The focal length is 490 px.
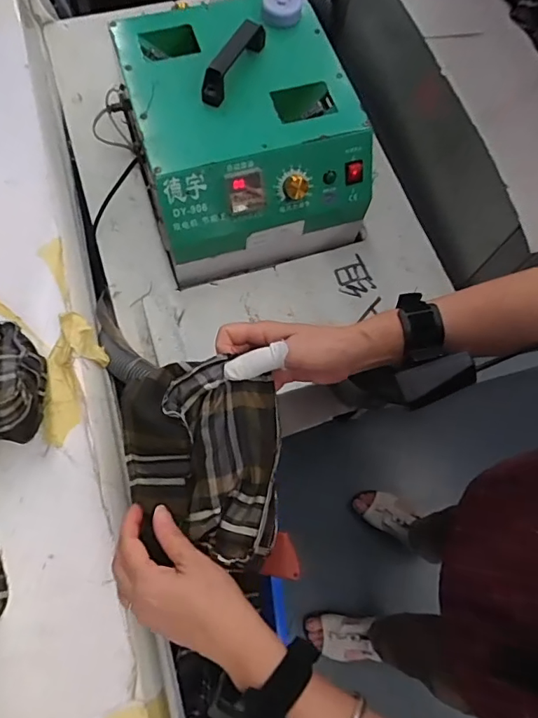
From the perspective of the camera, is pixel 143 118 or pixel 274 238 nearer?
pixel 143 118

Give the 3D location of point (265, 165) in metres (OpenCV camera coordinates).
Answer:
(-0.006, -0.258, 0.648)

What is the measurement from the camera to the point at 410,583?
1.22 m

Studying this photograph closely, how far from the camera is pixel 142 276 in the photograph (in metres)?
0.76

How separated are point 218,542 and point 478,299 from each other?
1.056 feet

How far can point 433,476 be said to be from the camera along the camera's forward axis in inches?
51.83

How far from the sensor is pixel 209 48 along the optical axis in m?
0.70

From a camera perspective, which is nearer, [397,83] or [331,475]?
[397,83]

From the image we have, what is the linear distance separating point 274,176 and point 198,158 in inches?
4.11

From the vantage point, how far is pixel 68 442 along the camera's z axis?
0.51 metres

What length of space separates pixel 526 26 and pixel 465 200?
0.27 meters

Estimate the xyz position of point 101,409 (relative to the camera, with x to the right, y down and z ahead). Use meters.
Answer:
(-0.191, 0.057, 0.546)

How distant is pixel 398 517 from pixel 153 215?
3.077ft

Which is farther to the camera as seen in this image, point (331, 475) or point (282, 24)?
point (331, 475)

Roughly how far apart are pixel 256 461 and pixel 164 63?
0.60 m

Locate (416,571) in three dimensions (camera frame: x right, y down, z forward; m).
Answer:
(0.360, 0.520, 1.233)

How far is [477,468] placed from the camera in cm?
130.5

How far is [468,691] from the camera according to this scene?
2.245 feet

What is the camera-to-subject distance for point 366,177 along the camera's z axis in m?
0.70

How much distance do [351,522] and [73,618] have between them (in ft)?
3.06

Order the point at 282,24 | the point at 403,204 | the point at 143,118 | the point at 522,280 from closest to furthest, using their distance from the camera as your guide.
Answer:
the point at 522,280 < the point at 143,118 < the point at 282,24 < the point at 403,204

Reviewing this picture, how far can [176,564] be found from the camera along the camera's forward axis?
0.39 metres

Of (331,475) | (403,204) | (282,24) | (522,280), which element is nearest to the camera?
(522,280)
